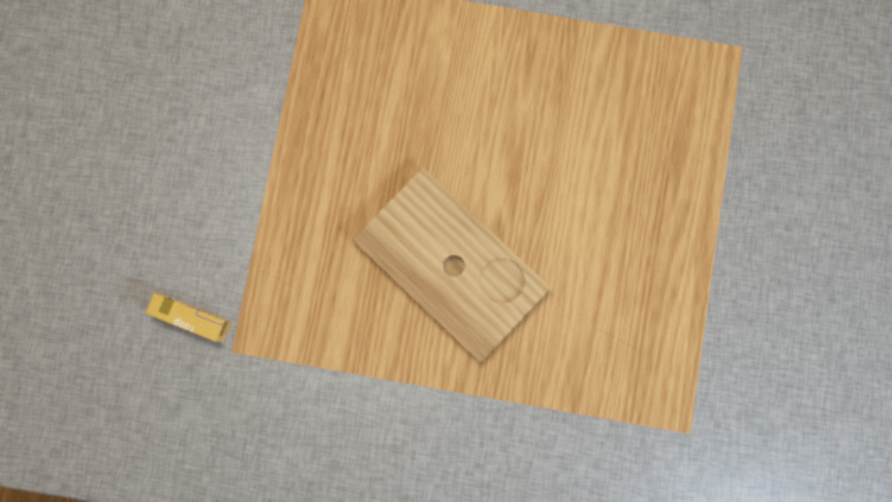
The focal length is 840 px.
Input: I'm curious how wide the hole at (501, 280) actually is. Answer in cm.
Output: 4.1 centimetres
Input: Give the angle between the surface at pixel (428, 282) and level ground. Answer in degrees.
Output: 0°
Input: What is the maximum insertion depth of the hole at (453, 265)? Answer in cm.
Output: 1.4 centimetres
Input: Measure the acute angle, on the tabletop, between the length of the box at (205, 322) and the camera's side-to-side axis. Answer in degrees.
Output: 21°
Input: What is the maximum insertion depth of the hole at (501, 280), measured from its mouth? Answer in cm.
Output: 0.4 centimetres
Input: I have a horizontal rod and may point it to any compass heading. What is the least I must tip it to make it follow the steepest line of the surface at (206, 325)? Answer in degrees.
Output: 0°
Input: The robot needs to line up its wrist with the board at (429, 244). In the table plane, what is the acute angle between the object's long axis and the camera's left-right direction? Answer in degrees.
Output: 44°
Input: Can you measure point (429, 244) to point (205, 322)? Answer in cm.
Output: 20.9 centimetres
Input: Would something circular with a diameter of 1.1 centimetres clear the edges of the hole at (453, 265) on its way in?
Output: yes
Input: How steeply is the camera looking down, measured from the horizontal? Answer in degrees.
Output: 82°
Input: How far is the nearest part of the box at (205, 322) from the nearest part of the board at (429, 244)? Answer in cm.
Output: 13.2 centimetres
